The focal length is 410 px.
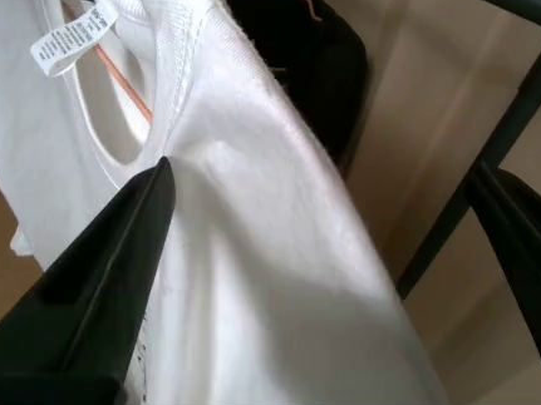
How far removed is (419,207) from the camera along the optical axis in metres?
0.723

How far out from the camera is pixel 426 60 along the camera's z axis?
0.606 meters

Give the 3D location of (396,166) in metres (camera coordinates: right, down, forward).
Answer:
(0.232, -0.067, 0.738)

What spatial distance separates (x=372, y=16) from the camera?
642 mm

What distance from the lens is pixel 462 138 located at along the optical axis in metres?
0.602

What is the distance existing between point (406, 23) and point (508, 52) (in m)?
0.164

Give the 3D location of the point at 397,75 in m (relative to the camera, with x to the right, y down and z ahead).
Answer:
(0.212, -0.212, 0.664)

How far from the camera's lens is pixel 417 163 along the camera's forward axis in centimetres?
69.1

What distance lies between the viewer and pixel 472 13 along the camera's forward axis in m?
0.524

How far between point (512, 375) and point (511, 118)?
59.6cm

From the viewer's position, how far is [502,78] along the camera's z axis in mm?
523

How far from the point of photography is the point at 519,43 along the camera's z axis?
49.3 centimetres

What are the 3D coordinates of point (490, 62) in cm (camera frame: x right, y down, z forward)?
(29.7, -19.0, 52.8)

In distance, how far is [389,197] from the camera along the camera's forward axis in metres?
0.778
